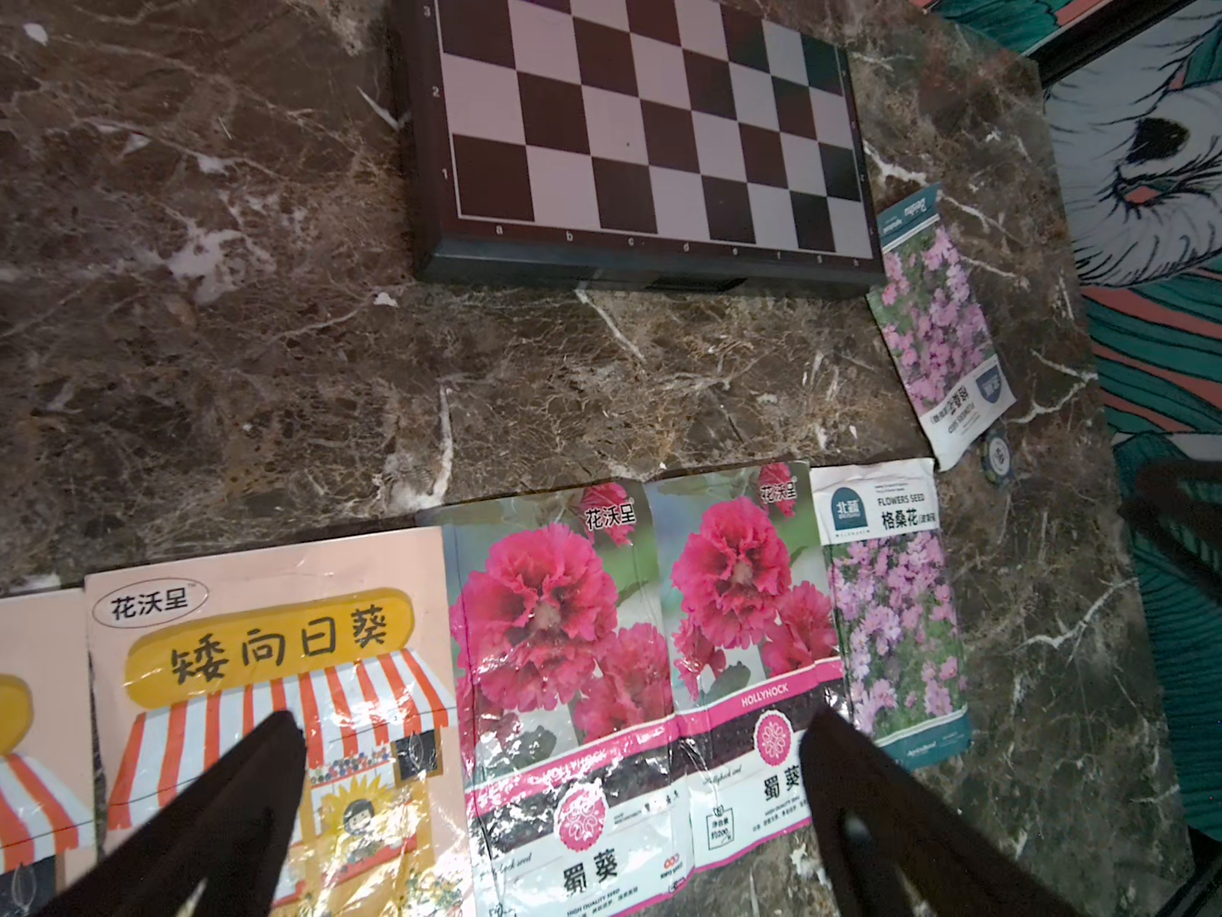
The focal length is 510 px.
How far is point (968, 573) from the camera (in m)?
0.359
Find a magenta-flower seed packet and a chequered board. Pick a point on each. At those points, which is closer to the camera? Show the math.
Magenta-flower seed packet: at (925, 307), depth: about 36.5 cm
Chequered board: at (661, 119), depth: about 24.8 cm
Depths: 24.8 < 36.5
Closer: chequered board
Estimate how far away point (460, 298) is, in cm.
22.6
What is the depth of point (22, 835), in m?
0.148
